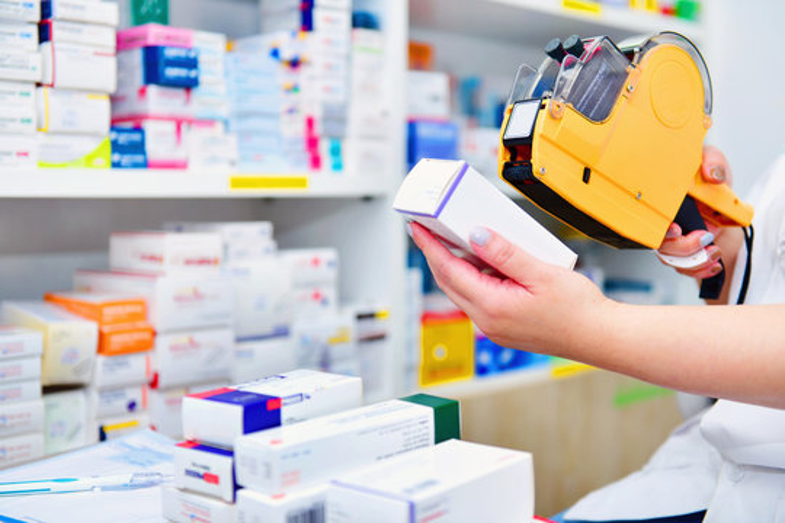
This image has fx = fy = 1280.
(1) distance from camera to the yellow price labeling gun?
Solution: about 93.8 cm
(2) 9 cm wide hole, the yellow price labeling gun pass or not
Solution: nope
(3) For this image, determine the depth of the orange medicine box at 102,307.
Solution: about 120.0 cm
